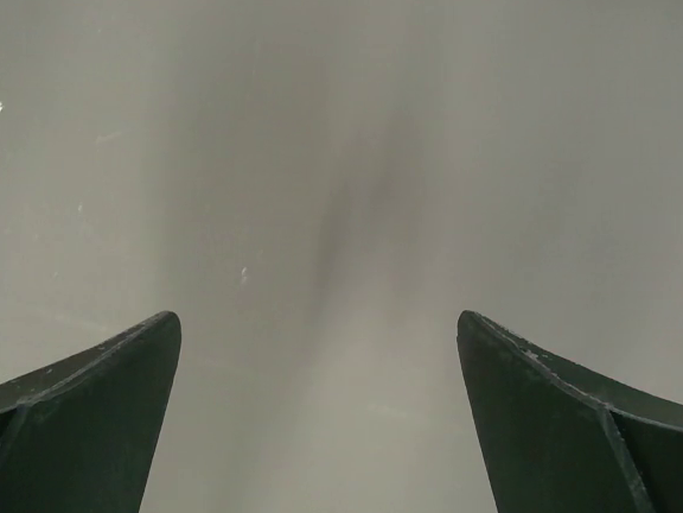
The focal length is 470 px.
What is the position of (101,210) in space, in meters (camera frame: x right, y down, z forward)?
(-0.148, -0.028, 0.282)

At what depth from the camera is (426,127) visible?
10.59 inches

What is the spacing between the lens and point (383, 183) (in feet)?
0.90

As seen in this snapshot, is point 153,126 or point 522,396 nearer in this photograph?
point 522,396

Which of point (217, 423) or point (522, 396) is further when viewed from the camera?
point (217, 423)

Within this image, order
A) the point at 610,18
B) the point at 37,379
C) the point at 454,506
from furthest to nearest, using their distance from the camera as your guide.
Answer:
the point at 454,506
the point at 610,18
the point at 37,379

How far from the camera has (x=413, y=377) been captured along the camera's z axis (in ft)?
0.93

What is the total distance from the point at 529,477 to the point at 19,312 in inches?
12.32

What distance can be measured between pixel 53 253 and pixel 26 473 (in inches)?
10.01

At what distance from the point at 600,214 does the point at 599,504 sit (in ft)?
0.76

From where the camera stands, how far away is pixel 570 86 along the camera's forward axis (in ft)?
0.86

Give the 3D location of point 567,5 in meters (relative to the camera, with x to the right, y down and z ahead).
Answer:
(0.126, -0.140, 0.260)

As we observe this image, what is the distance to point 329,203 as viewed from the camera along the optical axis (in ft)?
0.90

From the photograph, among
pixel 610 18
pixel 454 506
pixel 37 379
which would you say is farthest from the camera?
pixel 454 506

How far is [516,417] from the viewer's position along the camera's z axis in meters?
0.10

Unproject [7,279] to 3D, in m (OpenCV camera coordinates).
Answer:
(-0.214, 0.015, 0.289)

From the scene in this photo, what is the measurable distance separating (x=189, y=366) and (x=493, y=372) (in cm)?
22.0

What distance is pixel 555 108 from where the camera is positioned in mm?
265

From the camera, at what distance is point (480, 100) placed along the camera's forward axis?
26.6 cm

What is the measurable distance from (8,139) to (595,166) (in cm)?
35.3

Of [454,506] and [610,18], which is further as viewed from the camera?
[454,506]

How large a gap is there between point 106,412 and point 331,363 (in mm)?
196

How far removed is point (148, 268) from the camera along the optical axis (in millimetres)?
284
